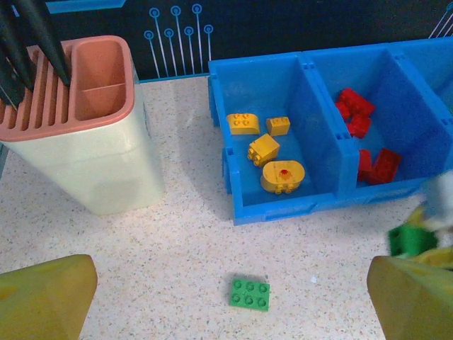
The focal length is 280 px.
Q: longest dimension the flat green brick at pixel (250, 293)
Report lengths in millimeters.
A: 46mm.
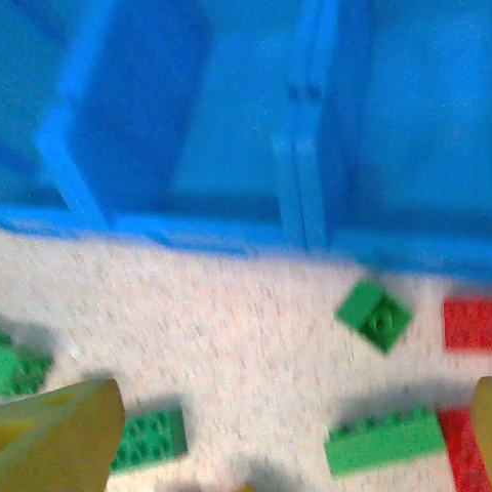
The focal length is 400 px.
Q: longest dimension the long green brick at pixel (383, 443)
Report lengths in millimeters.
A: 64mm.
